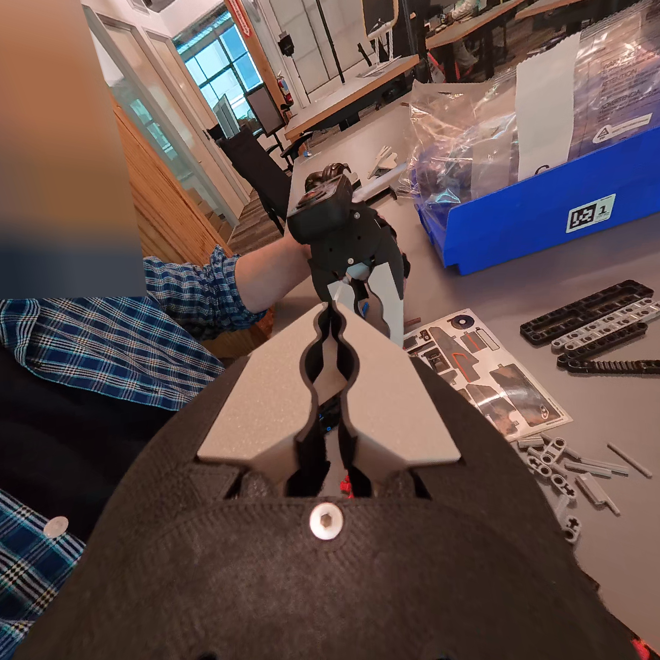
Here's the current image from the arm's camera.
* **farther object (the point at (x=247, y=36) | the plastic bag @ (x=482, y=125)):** The point at (x=247, y=36).
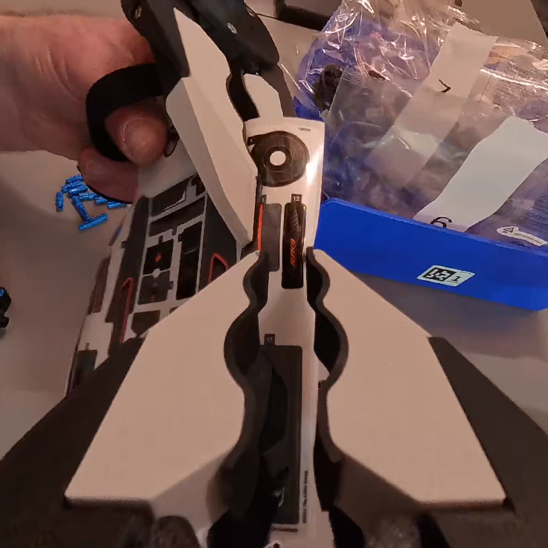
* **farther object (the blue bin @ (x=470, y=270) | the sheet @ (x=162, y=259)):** The blue bin.
